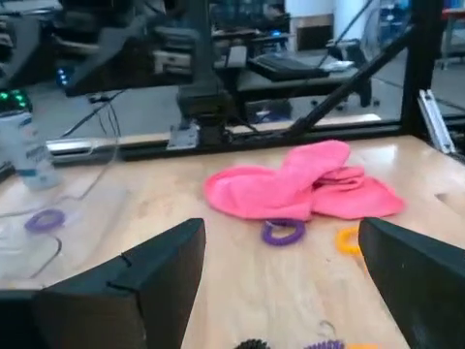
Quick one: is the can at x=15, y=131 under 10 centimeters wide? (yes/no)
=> yes
